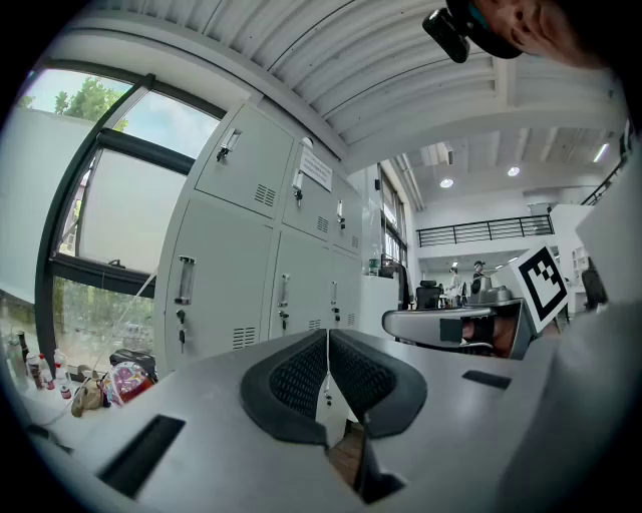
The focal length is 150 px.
So is the spot at pixel column 352, row 119 further from the camera than 300 cm, would you say?

no

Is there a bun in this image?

no

Locate any lockers with one point. Write 'absent' for anything that's not in the picture.

column 252, row 271

How much is the distance from the spot at pixel column 434, row 133 to the spot at pixel column 410, row 180?

approx. 444.1 cm

